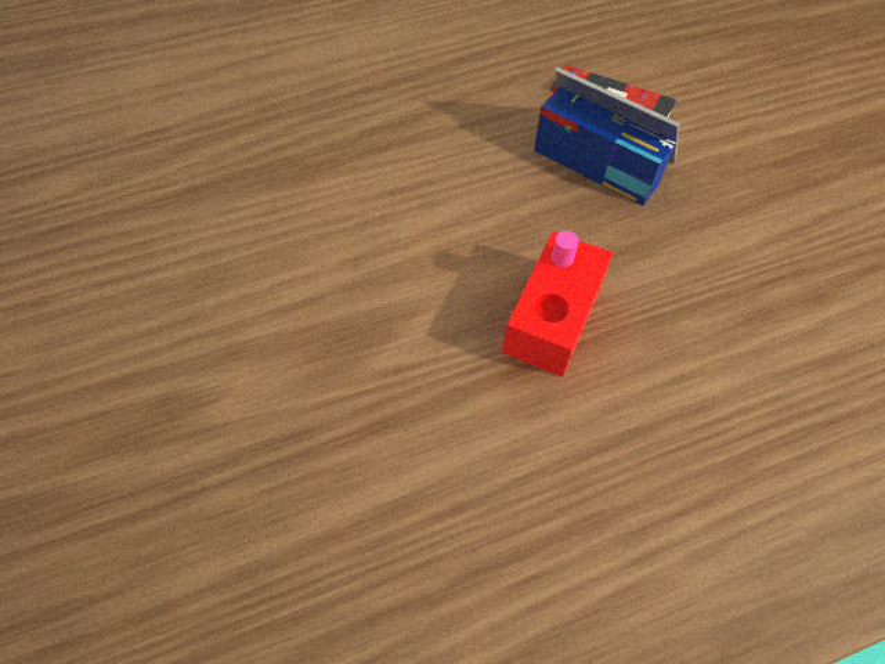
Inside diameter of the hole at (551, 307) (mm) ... 29 millimeters
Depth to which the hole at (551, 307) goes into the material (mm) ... 14 millimeters
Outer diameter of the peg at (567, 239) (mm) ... 20 millimeters
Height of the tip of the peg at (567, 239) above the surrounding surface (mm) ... 26 millimeters
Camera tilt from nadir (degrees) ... 30 degrees
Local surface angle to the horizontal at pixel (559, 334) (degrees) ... 0 degrees
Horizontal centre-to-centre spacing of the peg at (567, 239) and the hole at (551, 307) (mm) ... 54 millimeters
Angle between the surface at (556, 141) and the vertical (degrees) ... 0 degrees
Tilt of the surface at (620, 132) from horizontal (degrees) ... 0 degrees
